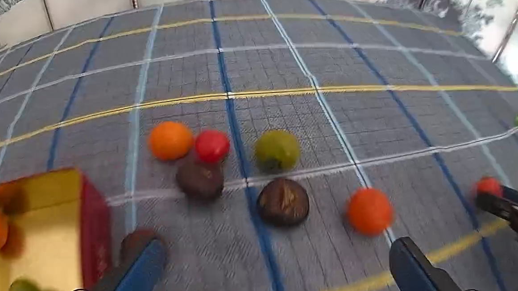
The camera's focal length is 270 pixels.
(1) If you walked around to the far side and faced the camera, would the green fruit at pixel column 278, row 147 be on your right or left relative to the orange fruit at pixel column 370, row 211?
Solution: right
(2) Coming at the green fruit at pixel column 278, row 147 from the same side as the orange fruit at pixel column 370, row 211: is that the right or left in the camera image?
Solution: right
